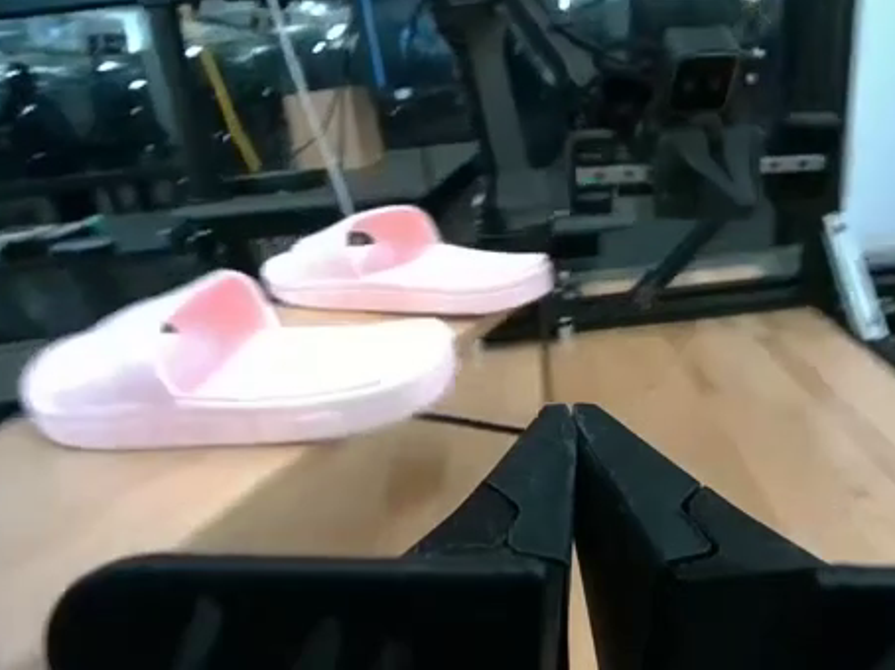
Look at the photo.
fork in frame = NO
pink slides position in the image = (241, 363)
